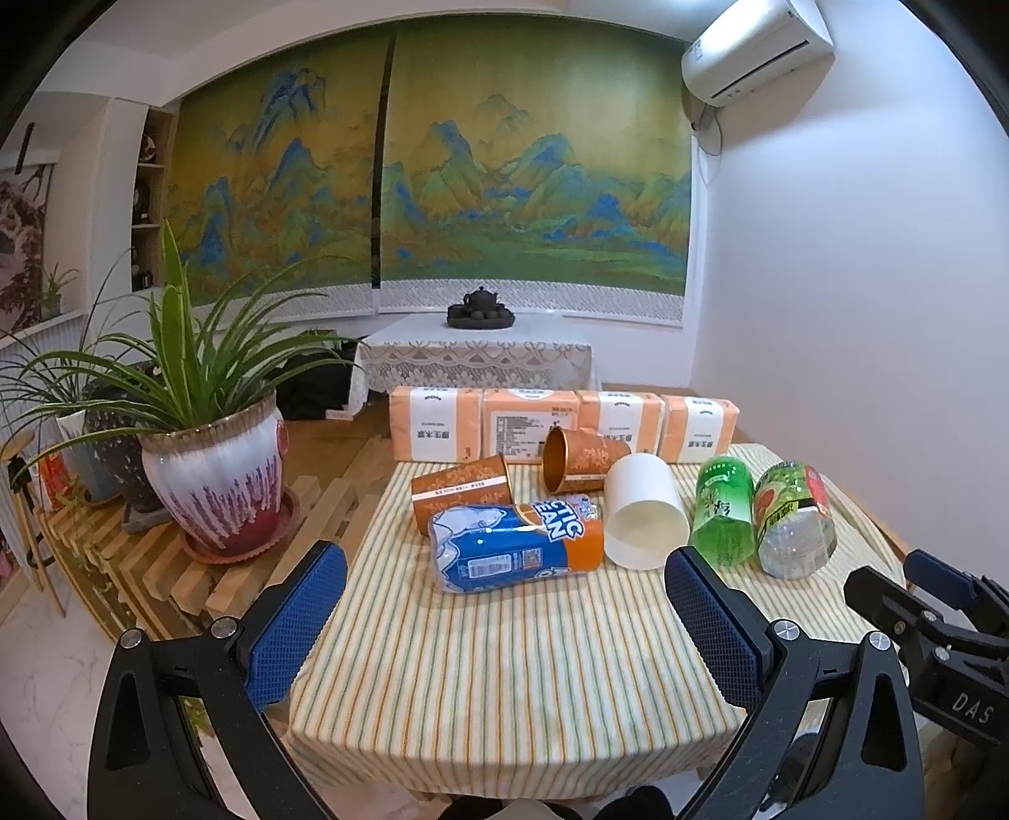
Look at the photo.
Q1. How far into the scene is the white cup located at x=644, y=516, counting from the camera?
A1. around 29.1 cm

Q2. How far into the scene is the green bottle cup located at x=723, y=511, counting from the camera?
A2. around 29.6 cm

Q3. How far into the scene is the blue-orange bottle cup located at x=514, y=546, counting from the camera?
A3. around 26.5 cm

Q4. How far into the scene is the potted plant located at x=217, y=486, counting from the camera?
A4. around 25.7 cm

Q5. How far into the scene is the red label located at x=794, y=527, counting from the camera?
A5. around 26.3 cm

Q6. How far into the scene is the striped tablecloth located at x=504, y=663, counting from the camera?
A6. around 22.7 cm

